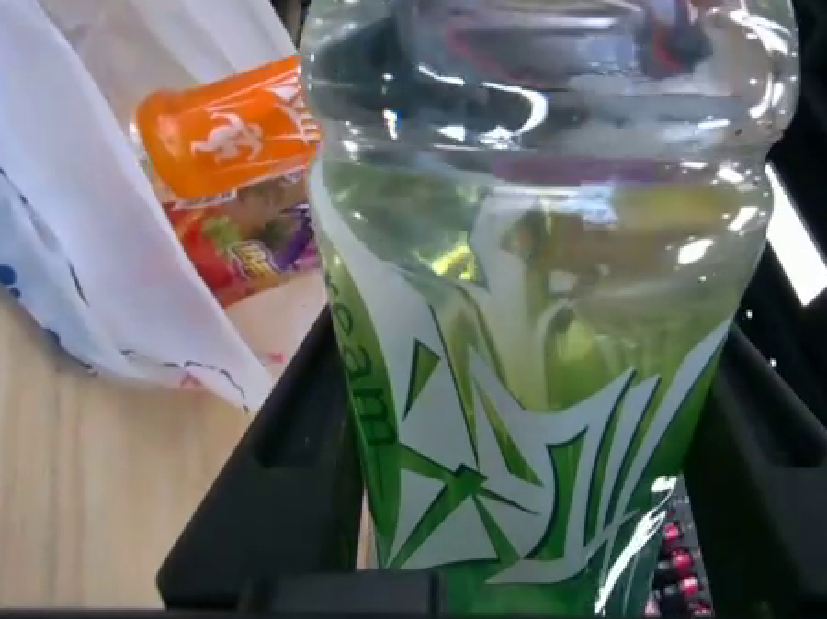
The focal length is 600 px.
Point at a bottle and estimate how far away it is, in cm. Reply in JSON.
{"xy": [554, 116], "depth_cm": 7.0}
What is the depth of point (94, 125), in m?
0.23
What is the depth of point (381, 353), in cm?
7.9
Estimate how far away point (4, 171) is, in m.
0.21
